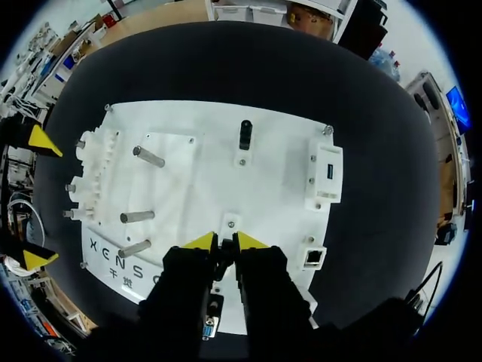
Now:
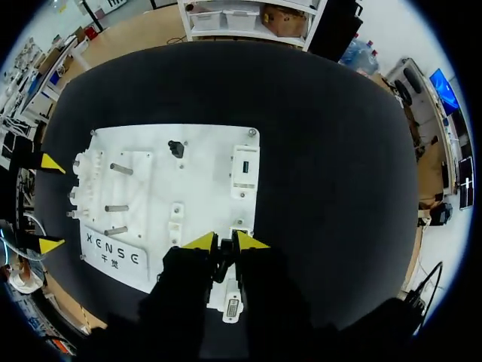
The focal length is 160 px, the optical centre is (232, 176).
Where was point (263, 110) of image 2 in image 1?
[331, 107]
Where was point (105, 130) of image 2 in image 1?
[124, 105]
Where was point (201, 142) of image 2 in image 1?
[268, 133]
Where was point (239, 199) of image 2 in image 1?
[313, 211]
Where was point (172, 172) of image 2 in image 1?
[228, 168]
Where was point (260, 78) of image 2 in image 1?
[322, 71]
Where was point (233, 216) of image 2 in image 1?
[302, 231]
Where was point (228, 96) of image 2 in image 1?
[293, 83]
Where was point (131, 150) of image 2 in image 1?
[163, 132]
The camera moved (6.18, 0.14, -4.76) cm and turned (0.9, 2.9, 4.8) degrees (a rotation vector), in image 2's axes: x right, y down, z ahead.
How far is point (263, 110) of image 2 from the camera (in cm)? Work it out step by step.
Match in image 1: (331, 107)
Lens distortion: too large to triangulate
Depth ≈ 20.8 cm
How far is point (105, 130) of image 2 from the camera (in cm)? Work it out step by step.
Match in image 1: (124, 105)
Lens distortion: too large to triangulate
Depth ≈ 20.4 cm
